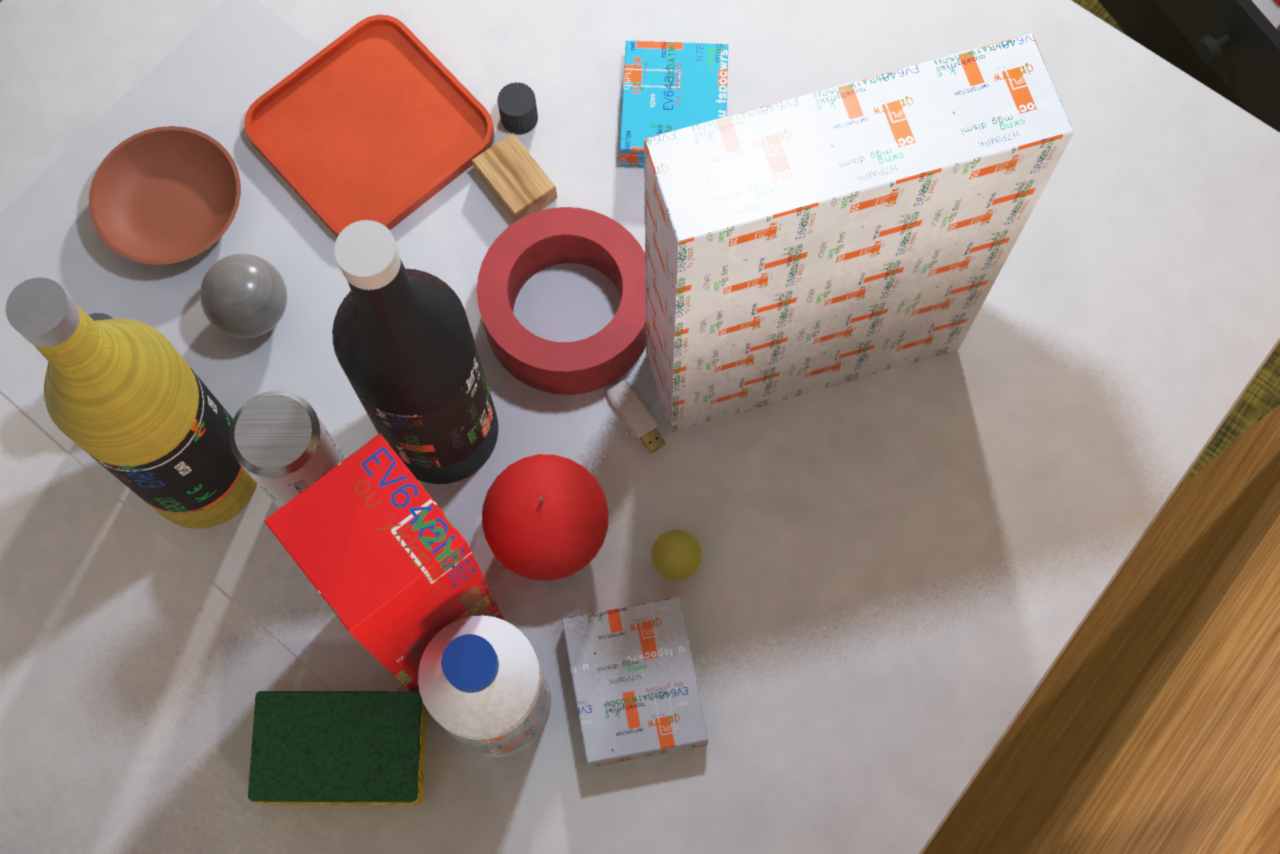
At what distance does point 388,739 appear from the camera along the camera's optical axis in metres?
0.983

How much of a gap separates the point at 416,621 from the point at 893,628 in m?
0.325

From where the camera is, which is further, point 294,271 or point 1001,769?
point 1001,769

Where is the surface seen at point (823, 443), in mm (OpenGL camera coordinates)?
(122, -11, -1071)

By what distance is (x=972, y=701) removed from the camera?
1.019m

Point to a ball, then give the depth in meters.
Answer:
(676,555), 1.015 meters

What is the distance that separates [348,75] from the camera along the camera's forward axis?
1151 millimetres

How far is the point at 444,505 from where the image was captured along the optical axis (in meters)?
1.059

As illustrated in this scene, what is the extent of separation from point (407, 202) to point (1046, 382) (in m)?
0.453

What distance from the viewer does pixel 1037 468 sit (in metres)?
1.064

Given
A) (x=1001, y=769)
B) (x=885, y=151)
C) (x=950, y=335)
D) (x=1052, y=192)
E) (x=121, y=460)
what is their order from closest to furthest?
(x=885, y=151), (x=121, y=460), (x=950, y=335), (x=1052, y=192), (x=1001, y=769)

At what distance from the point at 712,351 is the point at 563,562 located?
0.164 m

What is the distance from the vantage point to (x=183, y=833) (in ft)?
3.277

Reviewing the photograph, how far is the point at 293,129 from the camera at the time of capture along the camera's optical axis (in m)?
1.138

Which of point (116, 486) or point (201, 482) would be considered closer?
point (201, 482)

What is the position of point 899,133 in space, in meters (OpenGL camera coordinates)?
(0.127, 0.144, -0.790)

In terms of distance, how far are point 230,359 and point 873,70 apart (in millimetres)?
496

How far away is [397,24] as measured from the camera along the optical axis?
1.153 metres
